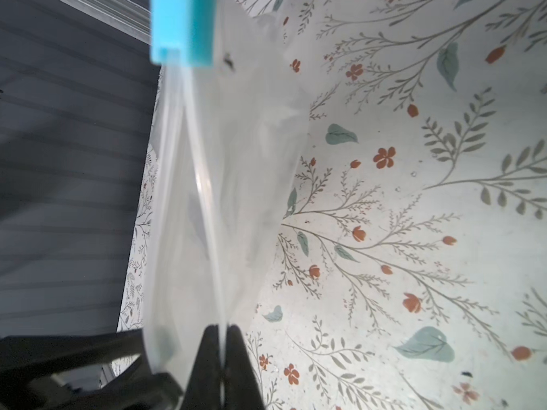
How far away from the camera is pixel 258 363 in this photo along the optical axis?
299mm

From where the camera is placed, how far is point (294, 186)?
288 mm

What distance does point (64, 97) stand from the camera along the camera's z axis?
1.558 feet

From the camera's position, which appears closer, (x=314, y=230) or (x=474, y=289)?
(x=474, y=289)

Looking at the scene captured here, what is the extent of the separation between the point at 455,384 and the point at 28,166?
0.66m

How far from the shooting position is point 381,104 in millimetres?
238

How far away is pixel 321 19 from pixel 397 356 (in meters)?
0.29

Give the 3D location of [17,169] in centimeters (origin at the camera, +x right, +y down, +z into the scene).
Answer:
(-48.6, -6.2, 43.5)

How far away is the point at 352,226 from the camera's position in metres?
0.25

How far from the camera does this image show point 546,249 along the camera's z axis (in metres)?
0.18

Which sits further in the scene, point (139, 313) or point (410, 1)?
point (139, 313)

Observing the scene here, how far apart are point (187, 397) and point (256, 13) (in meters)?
0.41

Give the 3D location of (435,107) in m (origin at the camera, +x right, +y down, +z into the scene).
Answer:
(0.112, -0.066, 0.213)

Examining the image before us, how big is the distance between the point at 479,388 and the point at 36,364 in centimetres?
23.4

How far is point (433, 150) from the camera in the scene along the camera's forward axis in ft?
0.70

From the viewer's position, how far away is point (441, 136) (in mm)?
210

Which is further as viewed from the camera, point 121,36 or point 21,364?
point 121,36
